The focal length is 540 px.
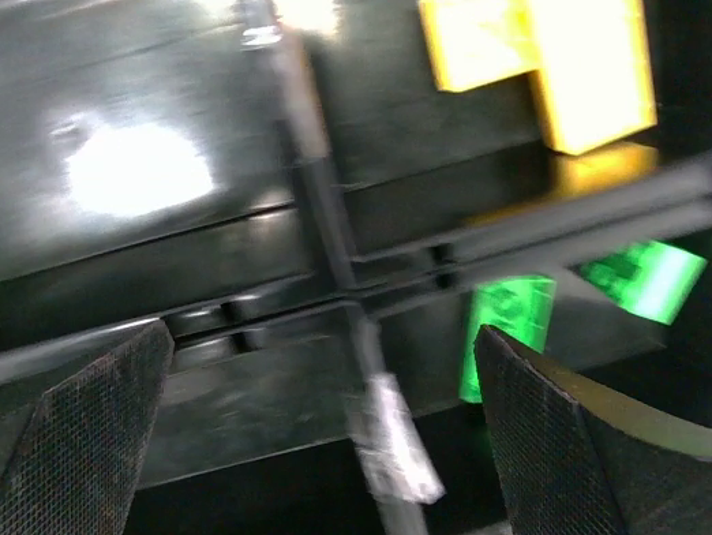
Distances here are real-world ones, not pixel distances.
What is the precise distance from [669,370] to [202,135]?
23.3 centimetres

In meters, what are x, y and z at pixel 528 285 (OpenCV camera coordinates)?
(0.077, 0.008, 0.242)

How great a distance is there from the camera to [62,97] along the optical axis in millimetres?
191

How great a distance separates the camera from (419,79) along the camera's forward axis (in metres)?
0.211

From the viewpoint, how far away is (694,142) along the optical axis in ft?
0.564

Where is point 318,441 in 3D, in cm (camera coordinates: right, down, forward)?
(-1.9, 8.6, 26.5)

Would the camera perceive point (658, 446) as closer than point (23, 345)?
Yes

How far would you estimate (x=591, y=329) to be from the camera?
265mm

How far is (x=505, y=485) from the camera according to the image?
0.123 m

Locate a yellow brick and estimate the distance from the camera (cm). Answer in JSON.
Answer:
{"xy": [549, 33], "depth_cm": 18.5}

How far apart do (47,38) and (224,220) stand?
0.292 feet

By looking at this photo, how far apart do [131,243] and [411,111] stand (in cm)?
12.5

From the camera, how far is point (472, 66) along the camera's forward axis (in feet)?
0.631

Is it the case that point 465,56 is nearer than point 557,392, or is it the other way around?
point 557,392

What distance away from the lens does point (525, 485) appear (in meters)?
0.109

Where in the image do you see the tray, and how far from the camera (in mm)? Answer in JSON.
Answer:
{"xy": [126, 265], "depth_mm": 200}

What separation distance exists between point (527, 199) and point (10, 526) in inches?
5.95

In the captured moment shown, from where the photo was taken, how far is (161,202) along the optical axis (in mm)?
209

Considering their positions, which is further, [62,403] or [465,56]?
[465,56]
